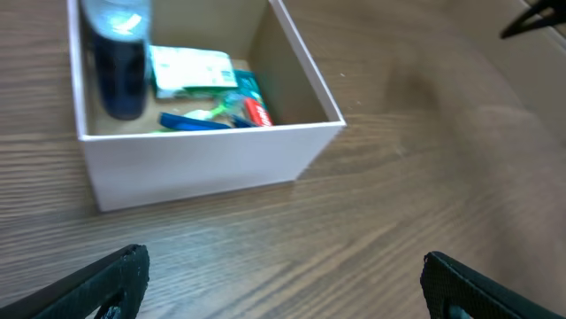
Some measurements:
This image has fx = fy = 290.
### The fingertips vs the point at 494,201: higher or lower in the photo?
lower

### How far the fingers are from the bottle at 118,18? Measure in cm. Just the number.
20.7

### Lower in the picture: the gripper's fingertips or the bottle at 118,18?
the gripper's fingertips

